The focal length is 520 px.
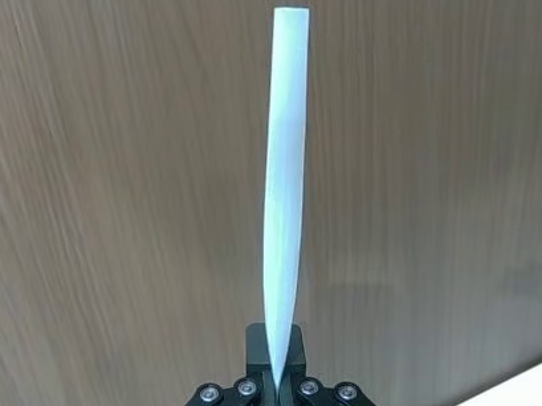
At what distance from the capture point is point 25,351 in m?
0.255

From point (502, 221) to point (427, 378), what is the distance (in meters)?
0.135

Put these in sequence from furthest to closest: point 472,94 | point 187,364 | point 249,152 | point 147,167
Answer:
point 472,94, point 187,364, point 249,152, point 147,167

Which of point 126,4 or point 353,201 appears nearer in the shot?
point 126,4

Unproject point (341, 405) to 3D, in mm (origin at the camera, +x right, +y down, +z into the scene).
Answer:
(19, 56, 143)

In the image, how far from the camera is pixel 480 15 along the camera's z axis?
314mm

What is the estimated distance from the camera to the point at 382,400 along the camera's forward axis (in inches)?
15.38

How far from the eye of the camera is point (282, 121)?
154 millimetres

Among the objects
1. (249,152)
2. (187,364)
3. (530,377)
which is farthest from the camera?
(530,377)

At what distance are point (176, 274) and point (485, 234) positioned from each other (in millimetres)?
231

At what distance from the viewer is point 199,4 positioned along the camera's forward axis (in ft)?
0.788

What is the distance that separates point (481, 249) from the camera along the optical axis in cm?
38.5

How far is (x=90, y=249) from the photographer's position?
9.99 inches

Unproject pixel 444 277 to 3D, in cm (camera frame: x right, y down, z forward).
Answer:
(12.5, 5.4, 37.7)

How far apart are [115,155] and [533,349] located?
407 millimetres

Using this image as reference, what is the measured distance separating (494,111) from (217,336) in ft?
0.748

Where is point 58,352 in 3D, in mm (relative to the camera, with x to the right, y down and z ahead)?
(-110, 78, 263)

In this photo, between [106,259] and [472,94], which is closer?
[106,259]

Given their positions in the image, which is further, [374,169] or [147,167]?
[374,169]

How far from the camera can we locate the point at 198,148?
0.262 metres

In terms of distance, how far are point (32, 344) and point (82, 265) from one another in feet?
0.160

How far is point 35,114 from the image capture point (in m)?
0.223

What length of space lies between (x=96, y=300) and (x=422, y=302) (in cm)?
22.9
